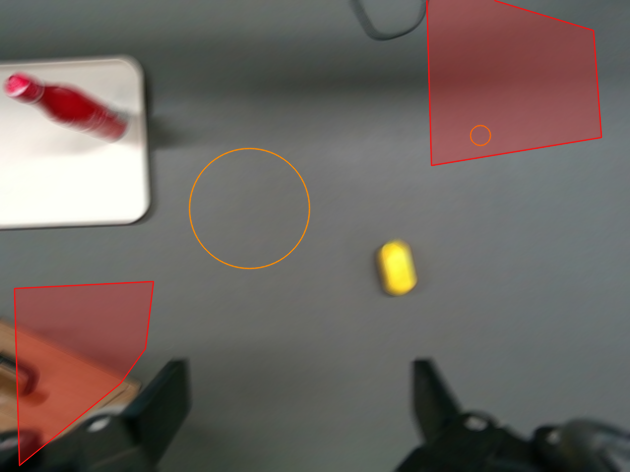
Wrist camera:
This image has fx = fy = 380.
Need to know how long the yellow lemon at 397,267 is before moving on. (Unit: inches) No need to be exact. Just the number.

3

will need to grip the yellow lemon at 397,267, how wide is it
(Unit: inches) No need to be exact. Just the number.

2

